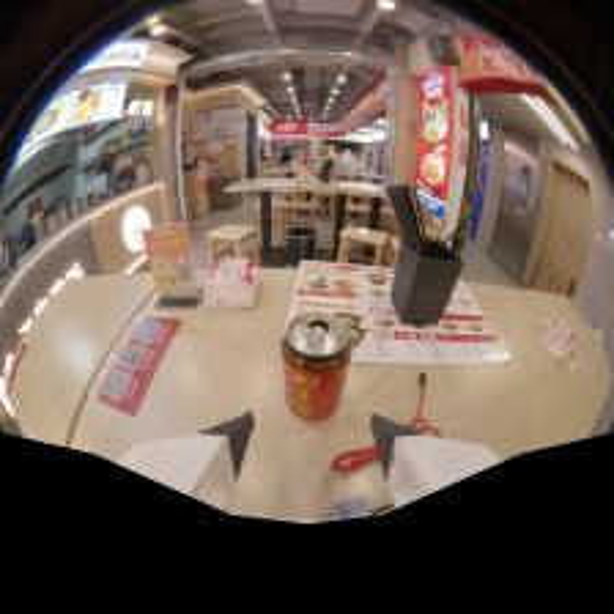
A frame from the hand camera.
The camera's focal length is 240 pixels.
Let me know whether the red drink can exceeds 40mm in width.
Yes
